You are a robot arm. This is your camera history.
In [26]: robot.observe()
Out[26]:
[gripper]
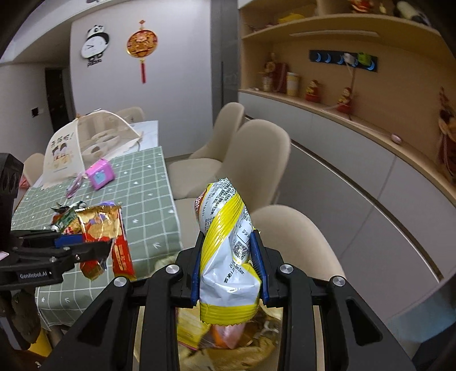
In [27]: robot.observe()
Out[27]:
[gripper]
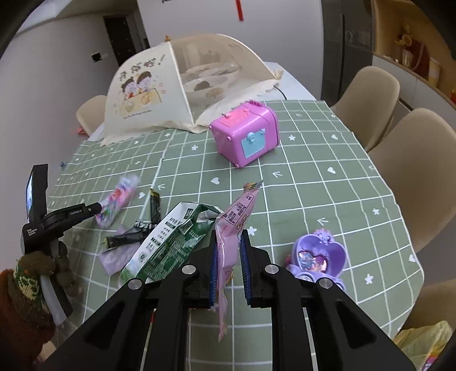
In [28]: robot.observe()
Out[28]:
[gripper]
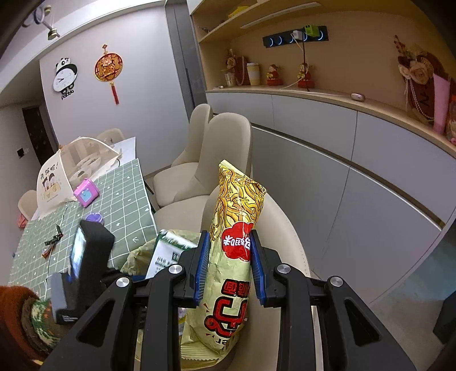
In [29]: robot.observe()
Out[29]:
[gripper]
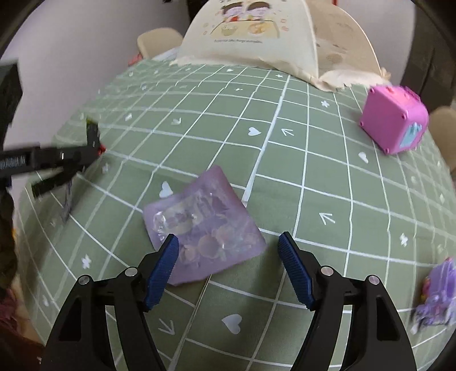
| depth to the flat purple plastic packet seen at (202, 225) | 13.2 cm |
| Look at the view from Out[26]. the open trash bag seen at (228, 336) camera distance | 19.0 cm |
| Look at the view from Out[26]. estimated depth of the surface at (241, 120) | 97.3 cm |
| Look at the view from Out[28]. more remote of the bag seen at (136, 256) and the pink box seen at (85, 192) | the pink box |
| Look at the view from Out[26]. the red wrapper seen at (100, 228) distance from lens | 14.6 cm |
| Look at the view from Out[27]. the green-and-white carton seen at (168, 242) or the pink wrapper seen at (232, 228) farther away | the green-and-white carton |
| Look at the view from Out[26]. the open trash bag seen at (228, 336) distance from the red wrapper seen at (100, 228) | 22.1 cm |
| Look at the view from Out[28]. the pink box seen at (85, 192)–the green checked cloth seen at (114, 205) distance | 16.9 cm |
